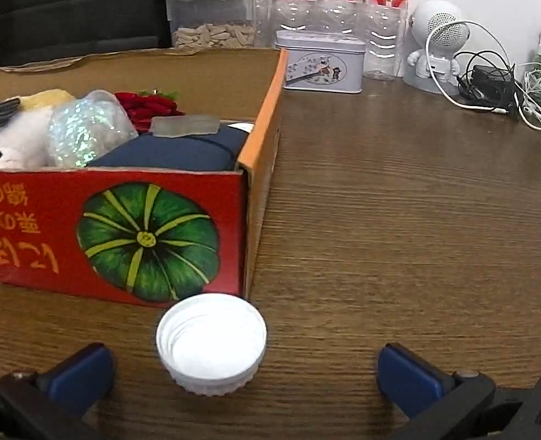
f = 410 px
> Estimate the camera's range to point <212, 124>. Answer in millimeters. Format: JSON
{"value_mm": 246}
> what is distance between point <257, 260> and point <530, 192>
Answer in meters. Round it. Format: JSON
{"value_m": 0.25}
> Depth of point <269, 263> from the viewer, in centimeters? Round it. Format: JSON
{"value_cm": 21}
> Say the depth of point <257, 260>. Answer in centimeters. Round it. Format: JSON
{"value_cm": 21}
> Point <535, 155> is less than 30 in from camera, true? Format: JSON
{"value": true}
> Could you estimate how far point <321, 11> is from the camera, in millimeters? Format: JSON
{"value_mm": 491}
